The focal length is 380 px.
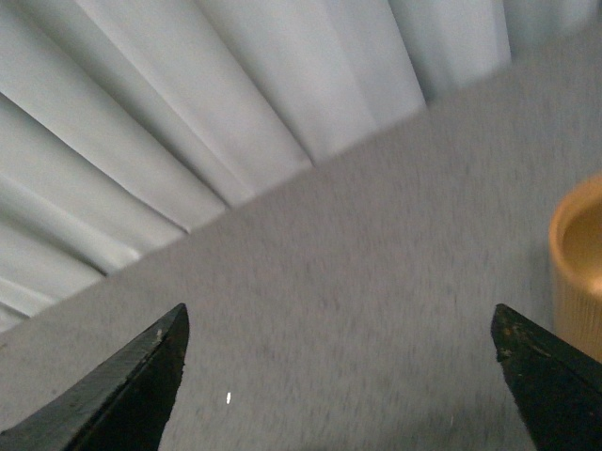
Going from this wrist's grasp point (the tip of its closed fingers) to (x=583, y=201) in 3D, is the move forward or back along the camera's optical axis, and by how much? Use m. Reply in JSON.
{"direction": "forward", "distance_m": 0.090}

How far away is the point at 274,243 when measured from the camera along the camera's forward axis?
47.1cm

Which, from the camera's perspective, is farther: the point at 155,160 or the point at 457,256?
the point at 155,160

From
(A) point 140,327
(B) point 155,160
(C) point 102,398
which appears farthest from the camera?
(A) point 140,327

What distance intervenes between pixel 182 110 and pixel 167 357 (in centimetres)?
38.4

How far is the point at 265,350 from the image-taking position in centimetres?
38.8

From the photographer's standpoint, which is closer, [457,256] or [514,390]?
[514,390]

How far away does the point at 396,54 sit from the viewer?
0.429 m

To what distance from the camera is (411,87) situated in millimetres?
462

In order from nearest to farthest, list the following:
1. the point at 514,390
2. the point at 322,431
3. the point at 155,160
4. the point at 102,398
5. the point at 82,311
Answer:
the point at 102,398 < the point at 514,390 < the point at 322,431 < the point at 155,160 < the point at 82,311

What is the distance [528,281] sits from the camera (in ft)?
0.982

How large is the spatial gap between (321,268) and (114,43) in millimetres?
314

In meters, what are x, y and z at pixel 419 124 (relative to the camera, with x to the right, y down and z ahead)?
(0.146, -0.131, 0.462)

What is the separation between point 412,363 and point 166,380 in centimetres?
26.6

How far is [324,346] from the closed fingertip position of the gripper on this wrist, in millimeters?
272

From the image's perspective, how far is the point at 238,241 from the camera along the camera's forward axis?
0.507 metres

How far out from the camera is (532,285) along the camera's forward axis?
0.295 meters

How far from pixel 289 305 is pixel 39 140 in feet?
1.133

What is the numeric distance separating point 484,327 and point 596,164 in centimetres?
17.7

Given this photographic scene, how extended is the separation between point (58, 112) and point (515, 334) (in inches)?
18.08

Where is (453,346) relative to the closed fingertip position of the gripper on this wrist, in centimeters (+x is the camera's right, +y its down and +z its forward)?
(11.5, 7.1, 20.0)

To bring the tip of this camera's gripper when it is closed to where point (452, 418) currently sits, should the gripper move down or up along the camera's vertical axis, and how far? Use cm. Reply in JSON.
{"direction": "down", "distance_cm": 11.6}

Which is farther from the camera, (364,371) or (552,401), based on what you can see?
(364,371)

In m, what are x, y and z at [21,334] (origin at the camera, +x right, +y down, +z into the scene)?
(-0.497, 0.186, 0.657)

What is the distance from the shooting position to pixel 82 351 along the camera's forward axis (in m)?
0.543

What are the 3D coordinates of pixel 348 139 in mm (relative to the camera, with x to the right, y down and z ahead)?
(64, -122, 504)

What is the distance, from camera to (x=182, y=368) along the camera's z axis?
0.311 feet
